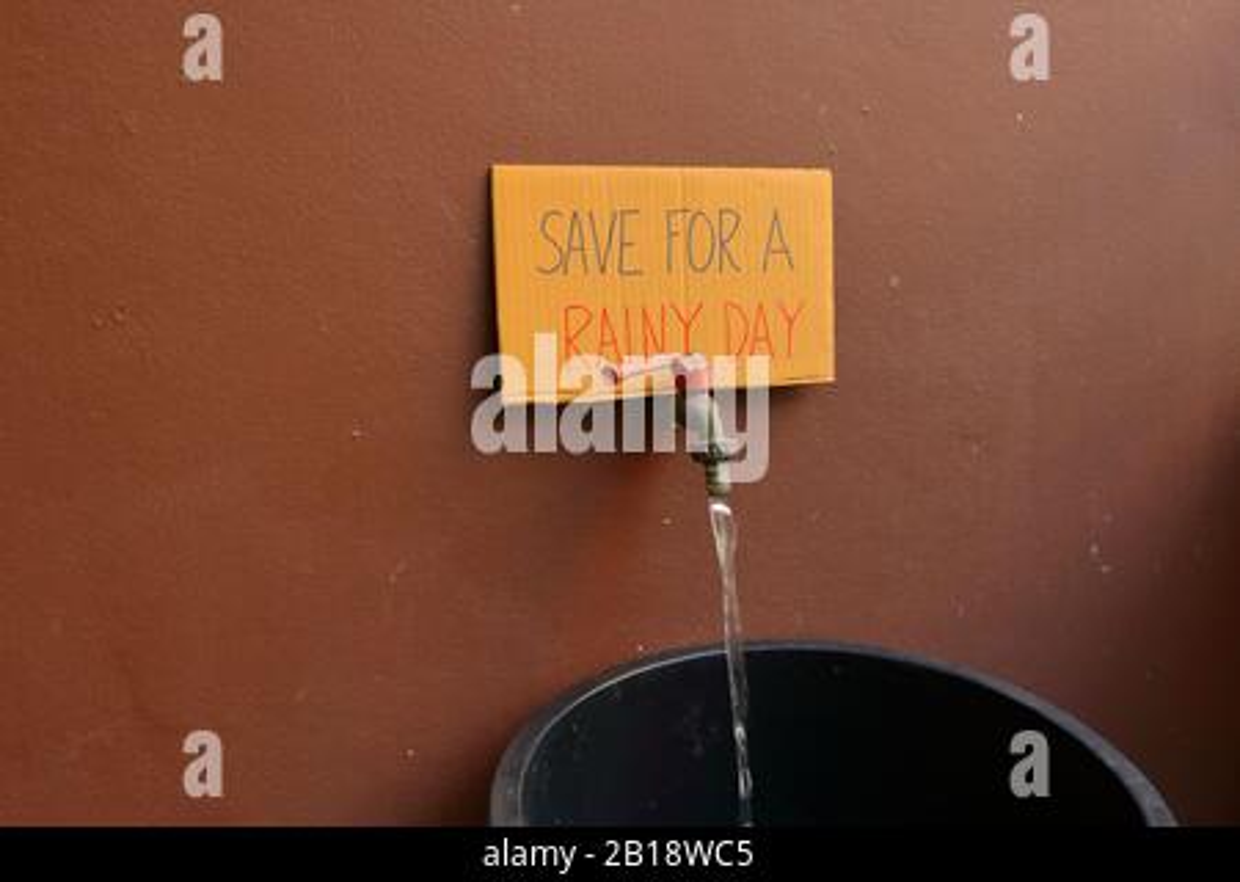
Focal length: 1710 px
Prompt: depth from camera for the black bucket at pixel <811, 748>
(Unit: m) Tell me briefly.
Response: Measured from the camera, the black bucket at pixel <811, 748> is 1.296m away.

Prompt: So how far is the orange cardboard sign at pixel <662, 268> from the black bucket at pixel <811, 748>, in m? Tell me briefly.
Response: The orange cardboard sign at pixel <662, 268> and the black bucket at pixel <811, 748> are 0.380m apart.

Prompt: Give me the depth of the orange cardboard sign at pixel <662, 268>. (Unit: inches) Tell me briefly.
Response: The orange cardboard sign at pixel <662, 268> has a depth from the camera of 51.0in.

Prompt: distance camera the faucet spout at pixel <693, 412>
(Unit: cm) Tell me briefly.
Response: The distance from the camera to the faucet spout at pixel <693, 412> is 125.4cm.

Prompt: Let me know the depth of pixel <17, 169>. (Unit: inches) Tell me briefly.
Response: Looking through the camera, pixel <17, 169> is about 46.8in away.

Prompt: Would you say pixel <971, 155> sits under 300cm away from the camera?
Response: yes

